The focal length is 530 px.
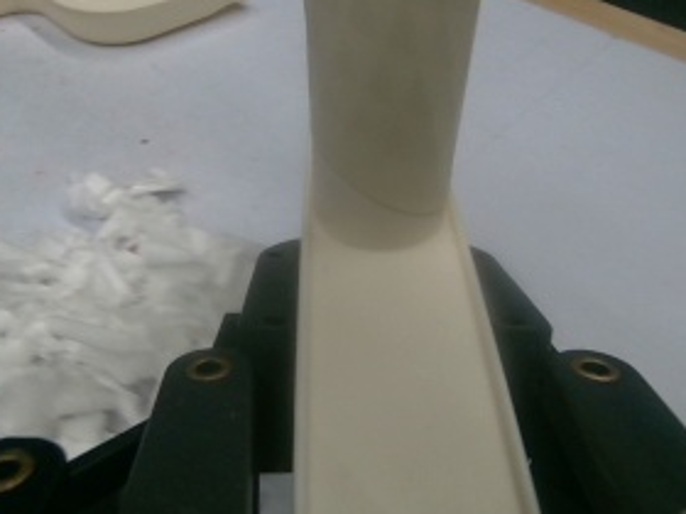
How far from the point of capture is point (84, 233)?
191 mm

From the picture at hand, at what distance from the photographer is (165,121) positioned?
24.1cm

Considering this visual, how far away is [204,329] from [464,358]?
0.356ft

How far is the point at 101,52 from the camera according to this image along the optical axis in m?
0.275

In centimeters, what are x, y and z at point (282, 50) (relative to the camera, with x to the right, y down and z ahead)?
(-3.3, -11.3, 29.3)

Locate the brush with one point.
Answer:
[395, 99]

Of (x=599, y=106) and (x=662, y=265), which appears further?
(x=599, y=106)

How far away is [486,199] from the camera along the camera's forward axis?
0.226 m

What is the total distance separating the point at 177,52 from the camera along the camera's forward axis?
0.925ft

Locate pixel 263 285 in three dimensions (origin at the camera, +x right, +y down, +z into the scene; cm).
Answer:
(-1.4, 0.5, 9.2)

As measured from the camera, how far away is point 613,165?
9.83 inches

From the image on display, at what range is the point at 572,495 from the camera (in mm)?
63

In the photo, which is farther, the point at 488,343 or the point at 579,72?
the point at 579,72

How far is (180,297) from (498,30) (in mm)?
265

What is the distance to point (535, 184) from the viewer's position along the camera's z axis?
23.5 cm

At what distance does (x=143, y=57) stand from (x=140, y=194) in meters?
0.108

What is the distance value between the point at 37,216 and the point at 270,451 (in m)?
0.167

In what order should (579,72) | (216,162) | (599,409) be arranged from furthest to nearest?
1. (579,72)
2. (216,162)
3. (599,409)
